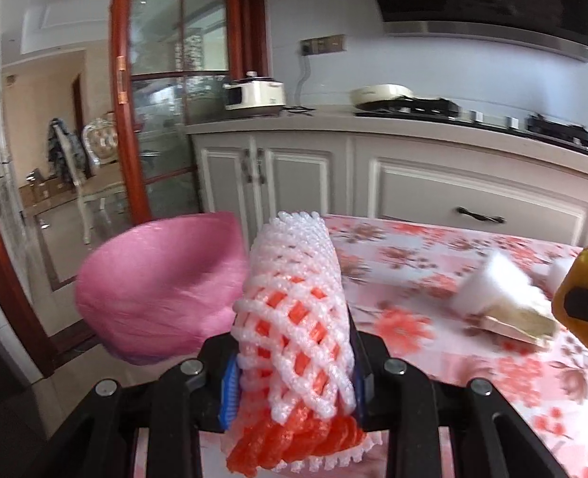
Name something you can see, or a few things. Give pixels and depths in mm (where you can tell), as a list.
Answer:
- worktop [508, 379]: 210 mm
- pink bag [163, 289]

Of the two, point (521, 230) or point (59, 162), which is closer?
point (521, 230)

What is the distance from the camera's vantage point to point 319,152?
84.4 cm

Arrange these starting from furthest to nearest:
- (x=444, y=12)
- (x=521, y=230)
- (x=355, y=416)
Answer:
(x=444, y=12)
(x=521, y=230)
(x=355, y=416)

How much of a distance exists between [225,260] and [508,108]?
1209 mm

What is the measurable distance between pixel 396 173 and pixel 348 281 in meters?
0.441

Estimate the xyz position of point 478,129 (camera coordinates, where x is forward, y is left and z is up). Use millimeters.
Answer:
(520, -408, 243)

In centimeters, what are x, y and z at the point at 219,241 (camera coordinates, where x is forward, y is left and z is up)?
(43.1, 11.2, -0.4)

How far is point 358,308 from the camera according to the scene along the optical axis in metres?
0.345

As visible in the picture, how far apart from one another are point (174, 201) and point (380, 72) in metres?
1.178

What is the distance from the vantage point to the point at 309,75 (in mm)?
1341

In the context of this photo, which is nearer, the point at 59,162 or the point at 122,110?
the point at 122,110

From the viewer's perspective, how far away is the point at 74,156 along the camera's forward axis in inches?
71.68

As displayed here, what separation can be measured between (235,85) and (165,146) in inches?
17.60

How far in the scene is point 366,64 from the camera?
3.769 feet

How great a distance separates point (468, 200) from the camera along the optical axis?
2.036 ft

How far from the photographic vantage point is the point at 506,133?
0.485 metres

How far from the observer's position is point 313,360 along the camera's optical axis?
8.0 cm
